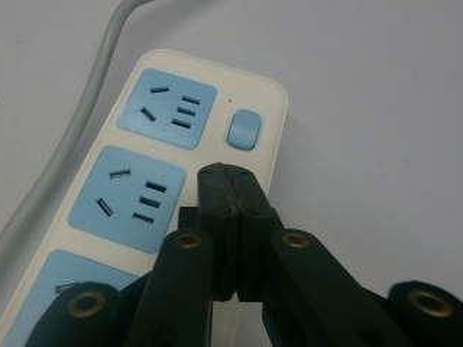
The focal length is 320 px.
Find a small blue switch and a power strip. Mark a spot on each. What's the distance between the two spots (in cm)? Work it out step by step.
Small blue switch: pixel (243, 133), depth ≈ 12.6 cm
Power strip: pixel (198, 112), depth ≈ 13.1 cm
Offset in the image plane ≈ 2.0 cm
Depth offset = 13.1 - 12.6 = 0.5 cm
Total distance = √(offset in the image plane² + depth offset²) = √(2.0² + 0.5²) = 2.1 cm
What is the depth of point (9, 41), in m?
0.180
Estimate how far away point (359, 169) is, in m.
0.157
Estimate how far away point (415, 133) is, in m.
0.169
